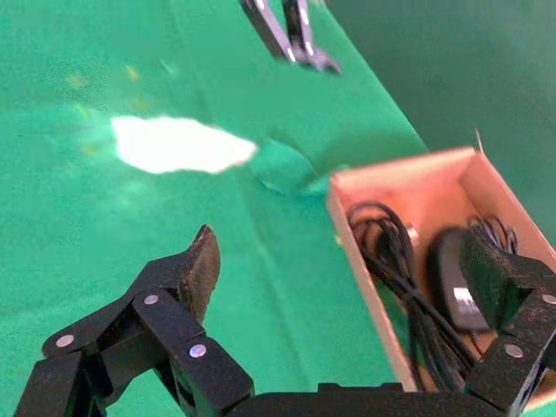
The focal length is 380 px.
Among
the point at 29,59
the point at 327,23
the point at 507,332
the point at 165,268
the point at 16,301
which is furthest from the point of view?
the point at 327,23

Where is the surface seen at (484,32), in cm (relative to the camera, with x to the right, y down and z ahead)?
(46.1, -39.4, 80.5)

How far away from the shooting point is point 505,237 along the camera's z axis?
394 millimetres

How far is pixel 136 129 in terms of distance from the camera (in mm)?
473

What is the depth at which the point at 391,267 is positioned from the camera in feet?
1.158

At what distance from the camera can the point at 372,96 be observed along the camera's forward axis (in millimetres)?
551

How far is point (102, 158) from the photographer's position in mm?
442

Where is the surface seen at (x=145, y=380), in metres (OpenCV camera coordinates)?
(-0.106, 0.139, 0.313)

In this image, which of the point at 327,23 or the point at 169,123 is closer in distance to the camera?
the point at 169,123

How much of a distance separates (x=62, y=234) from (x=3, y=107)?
20.6 cm

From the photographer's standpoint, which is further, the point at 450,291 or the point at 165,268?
the point at 450,291

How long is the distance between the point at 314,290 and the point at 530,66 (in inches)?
28.78

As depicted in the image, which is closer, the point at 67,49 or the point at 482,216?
the point at 482,216

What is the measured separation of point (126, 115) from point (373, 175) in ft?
1.023

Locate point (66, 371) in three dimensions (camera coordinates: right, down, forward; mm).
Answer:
(-43, 33, 81)

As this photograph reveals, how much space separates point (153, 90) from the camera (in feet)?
1.693

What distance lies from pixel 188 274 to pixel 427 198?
15.27 inches

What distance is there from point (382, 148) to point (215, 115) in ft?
0.728

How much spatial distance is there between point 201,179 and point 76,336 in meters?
0.351

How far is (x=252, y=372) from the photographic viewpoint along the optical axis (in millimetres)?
320

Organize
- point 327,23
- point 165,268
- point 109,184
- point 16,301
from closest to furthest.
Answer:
point 165,268
point 16,301
point 109,184
point 327,23

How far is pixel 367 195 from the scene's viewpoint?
42.5 cm

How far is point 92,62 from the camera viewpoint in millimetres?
540
